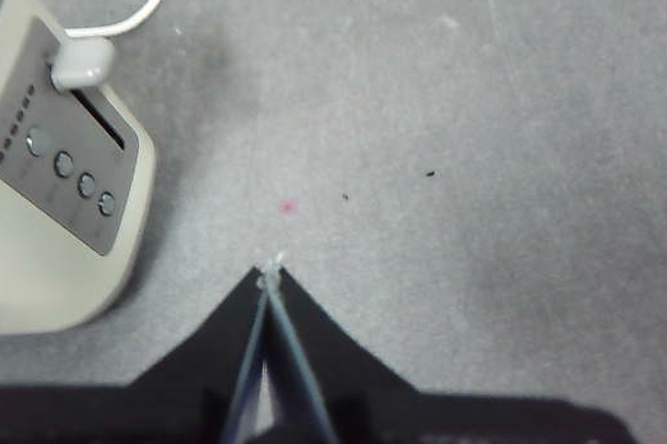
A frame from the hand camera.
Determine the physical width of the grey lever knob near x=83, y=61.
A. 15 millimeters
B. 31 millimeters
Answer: B
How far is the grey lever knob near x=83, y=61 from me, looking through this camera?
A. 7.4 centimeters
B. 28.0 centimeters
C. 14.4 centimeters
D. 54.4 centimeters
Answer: B
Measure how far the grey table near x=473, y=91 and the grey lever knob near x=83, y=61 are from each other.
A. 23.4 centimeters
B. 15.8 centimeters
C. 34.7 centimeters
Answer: A
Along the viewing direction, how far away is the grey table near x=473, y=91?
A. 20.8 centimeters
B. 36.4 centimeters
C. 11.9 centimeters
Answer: B
